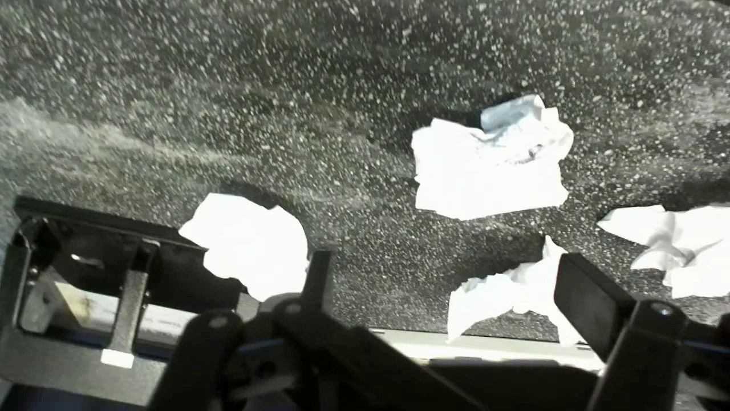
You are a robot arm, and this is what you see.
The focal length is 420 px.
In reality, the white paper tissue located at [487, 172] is 10 centimeters wide.
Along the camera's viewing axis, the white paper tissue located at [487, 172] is 29 centimeters out.
